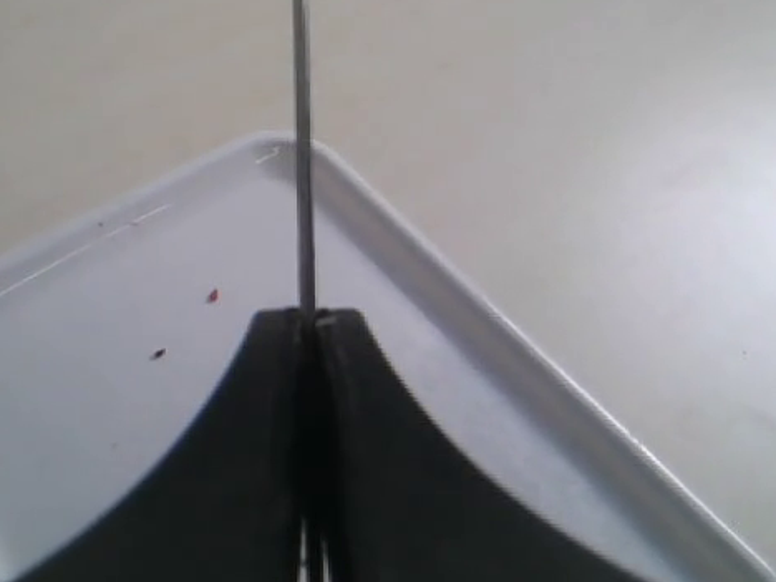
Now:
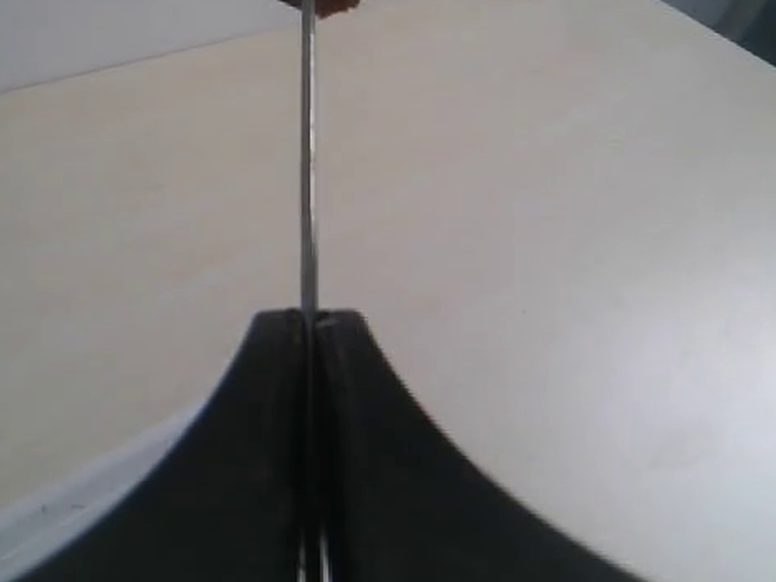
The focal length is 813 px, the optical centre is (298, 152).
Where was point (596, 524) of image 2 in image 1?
[613, 229]
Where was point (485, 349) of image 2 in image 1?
[505, 94]
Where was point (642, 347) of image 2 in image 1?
[661, 87]
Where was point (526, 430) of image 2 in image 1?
[546, 158]
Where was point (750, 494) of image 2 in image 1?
[764, 203]
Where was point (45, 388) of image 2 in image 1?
[91, 137]
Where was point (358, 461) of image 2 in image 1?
on the gripper
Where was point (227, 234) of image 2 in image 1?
[250, 8]
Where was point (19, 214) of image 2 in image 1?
out of view
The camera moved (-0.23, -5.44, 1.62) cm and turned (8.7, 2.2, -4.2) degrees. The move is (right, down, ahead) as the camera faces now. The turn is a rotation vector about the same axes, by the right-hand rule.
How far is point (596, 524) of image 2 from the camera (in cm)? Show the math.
Match in image 1: (613, 229)
Lens distortion: small
Corrected for the turn = (613, 229) rotated by (-8.7, -2.2, 4.2) degrees = (575, 377)
Parallax in y = 377 - 524 = -147 px
Pixels from centre = 377 - 152 = 225 px
Depth = (focal length * move down - pixels from centre * move ahead) / parallax = (813 * (-5.44) - 225 * 1.62) / (-147) = (-4422.72 - 364.5) / (-147) = -4787.22 / (-147) = 32.6 cm
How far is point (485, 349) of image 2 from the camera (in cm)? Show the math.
Match in image 1: (505, 94)
Lens distortion: small
Corrected for the turn = (505, 94) rotated by (-8.7, -2.2, 4.2) degrees = (472, 232)
Parallax in y = 232 - 349 = -117 px
Pixels from centre = 232 - 152 = 80 px
Depth = (focal length * move down - pixels from centre * move ahead) / parallax = (813 * (-5.44) - 80 * 1.62) / (-117) = (-4422.72 - 129.6) / (-117) = -4552.32 / (-117) = 38.9 cm
